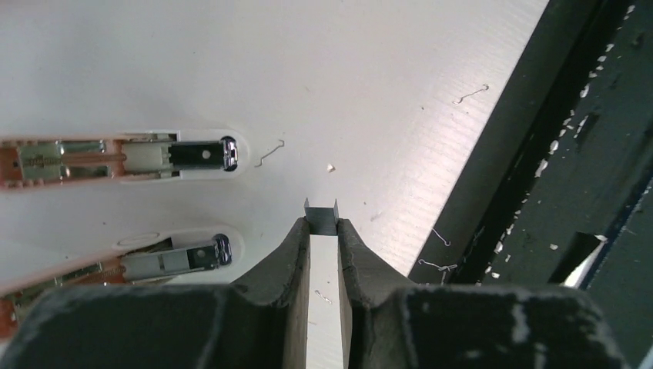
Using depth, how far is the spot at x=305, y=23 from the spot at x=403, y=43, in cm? 5.4 cm
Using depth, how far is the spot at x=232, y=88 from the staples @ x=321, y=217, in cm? 9.6 cm
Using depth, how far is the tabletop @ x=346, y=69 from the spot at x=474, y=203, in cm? 10.8 cm
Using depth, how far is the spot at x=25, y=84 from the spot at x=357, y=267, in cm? 20.8 cm
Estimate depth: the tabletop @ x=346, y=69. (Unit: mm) 182 mm
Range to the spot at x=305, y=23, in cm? 17.7 cm
